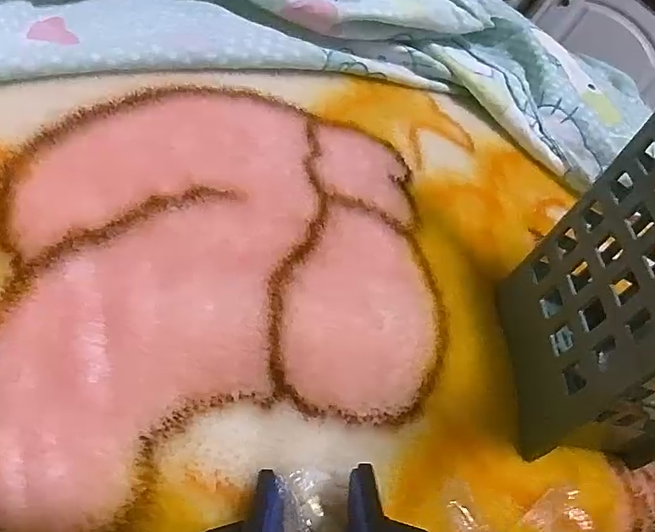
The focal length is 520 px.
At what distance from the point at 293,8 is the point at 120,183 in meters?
0.13

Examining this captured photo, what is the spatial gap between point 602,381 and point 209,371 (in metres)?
0.11

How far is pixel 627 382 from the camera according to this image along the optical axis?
4.84 inches

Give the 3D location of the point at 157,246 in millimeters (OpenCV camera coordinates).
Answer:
(-46, -6, 138)

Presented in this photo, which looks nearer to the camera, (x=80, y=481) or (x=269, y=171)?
(x=80, y=481)

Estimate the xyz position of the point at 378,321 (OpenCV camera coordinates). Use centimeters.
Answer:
(1.5, 1.6, 15.4)

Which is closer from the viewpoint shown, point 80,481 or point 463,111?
point 80,481

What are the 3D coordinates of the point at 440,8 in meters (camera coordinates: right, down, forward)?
(0.061, -0.142, 0.256)

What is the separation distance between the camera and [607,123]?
0.34m

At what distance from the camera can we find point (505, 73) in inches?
11.35

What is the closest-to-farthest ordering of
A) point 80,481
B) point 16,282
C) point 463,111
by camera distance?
1. point 80,481
2. point 16,282
3. point 463,111

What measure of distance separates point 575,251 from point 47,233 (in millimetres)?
157

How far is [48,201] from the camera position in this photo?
133 millimetres

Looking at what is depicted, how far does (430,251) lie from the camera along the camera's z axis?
0.18m

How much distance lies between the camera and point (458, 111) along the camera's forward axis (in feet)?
0.88

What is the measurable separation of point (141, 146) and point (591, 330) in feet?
0.49

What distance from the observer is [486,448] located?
142 millimetres

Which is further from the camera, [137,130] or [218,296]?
[137,130]

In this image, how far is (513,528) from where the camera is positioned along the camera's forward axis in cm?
12.9

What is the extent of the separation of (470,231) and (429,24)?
0.13m

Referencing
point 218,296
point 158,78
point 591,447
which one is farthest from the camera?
point 158,78

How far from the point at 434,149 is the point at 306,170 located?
0.246 feet

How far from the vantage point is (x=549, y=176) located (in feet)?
0.89
